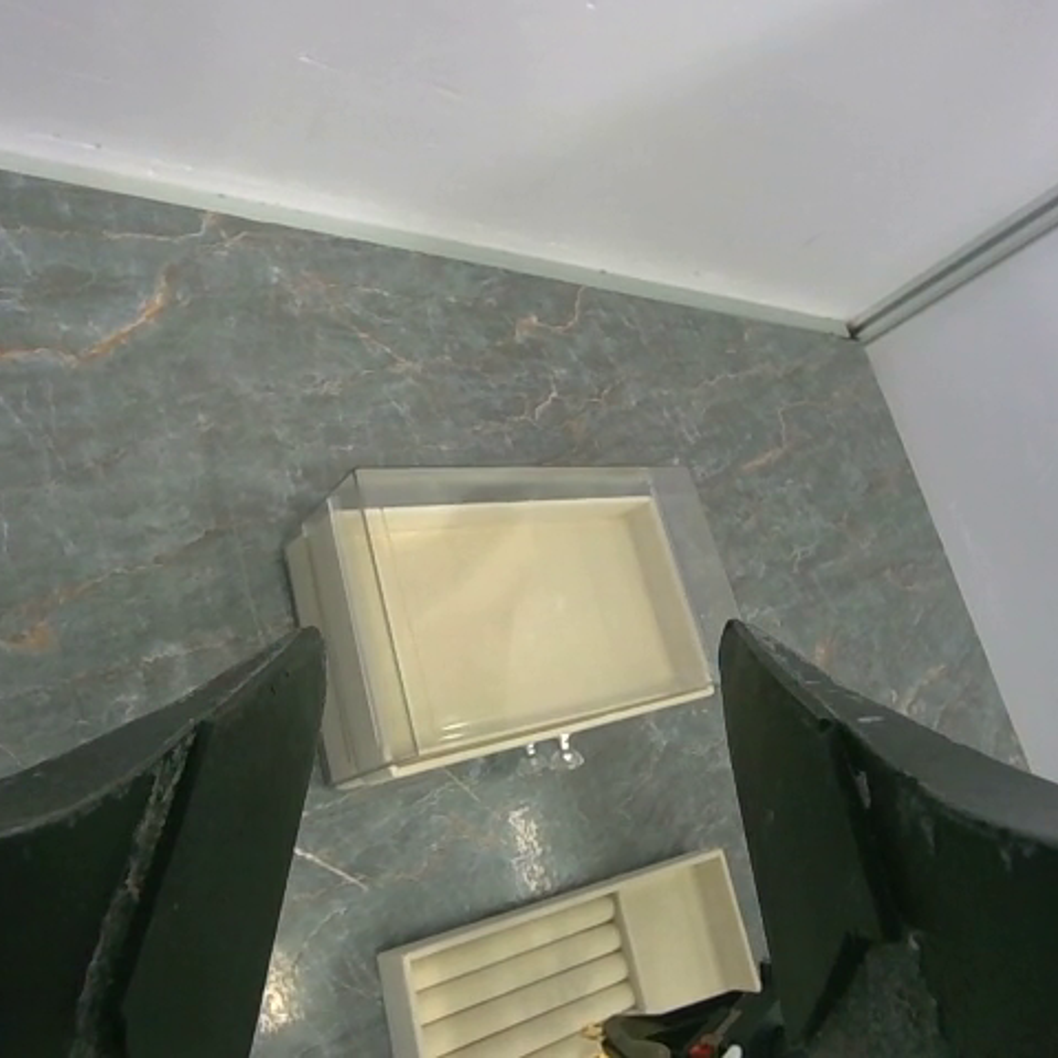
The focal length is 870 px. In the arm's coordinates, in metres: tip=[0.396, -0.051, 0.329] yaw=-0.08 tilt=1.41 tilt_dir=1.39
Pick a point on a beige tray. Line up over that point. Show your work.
Beige tray: at (651, 942)
Where the gripper would land: (149, 860)
Gap right in the image ≈ 0.292 m
Gap up in the image ≈ -0.025 m
Image right, in the arm's axes = (cos(yaw), sin(yaw)) = (cos(-0.08), sin(-0.08)) = (0.997, -0.080)
Image up, in the arm's axes = (-sin(yaw), cos(yaw)) = (0.080, 0.997)
Move = gap right × image right + gap up × image up = 0.292 × (0.997, -0.080) + (-0.025) × (0.080, 0.997) = (0.289, -0.048) m
Target = tip + move = (0.396, -0.051) + (0.289, -0.048) = (0.685, -0.099) m
Distance to move = √(0.289² + (-0.048)²) = 0.293 m
Lined up before the move (within 0.02 m)? 0.293 ≥ 0.02, so no
